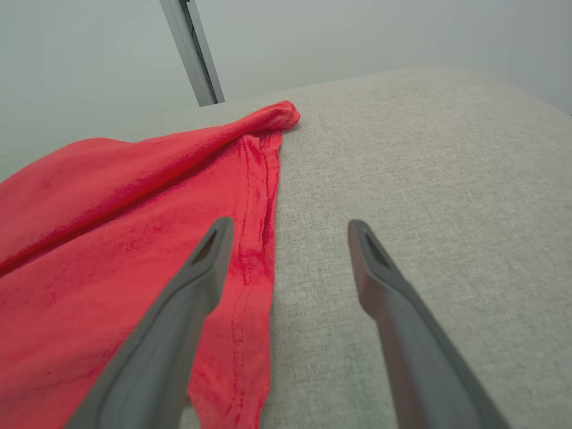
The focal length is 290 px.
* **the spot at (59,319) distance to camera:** 16.1 centimetres.
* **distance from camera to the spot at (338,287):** 15.8 centimetres.
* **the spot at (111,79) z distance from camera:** 64.3 centimetres.
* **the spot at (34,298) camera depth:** 16.9 centimetres.
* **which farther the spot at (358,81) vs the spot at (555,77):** The spot at (555,77).
